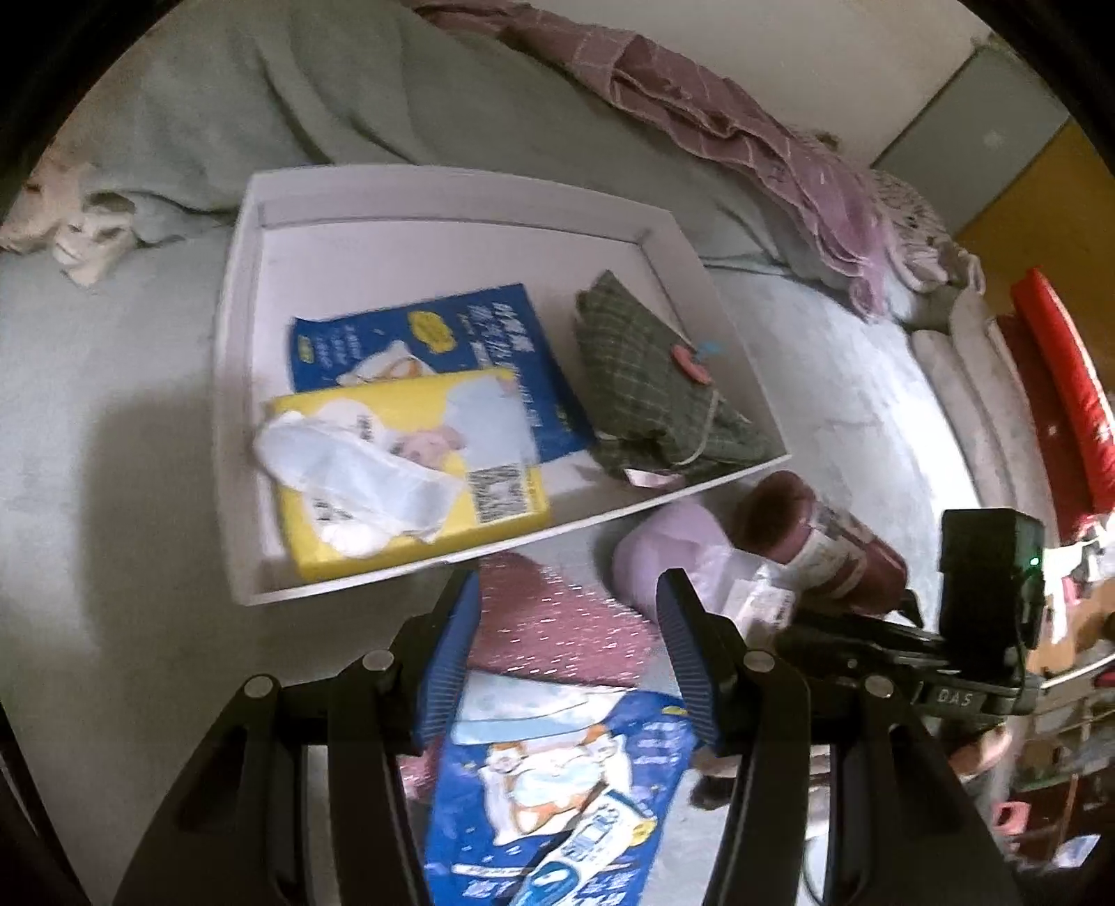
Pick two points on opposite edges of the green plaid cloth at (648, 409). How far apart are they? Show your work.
Physical span ≈ 10.0 cm
Edges: (577, 323), (706, 479)
Apparent span = sqrt((706 - 577)^2 + (479 - 323)^2) = 202 px
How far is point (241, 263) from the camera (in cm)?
12.6
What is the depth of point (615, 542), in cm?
19.2
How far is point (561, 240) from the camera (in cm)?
25.1
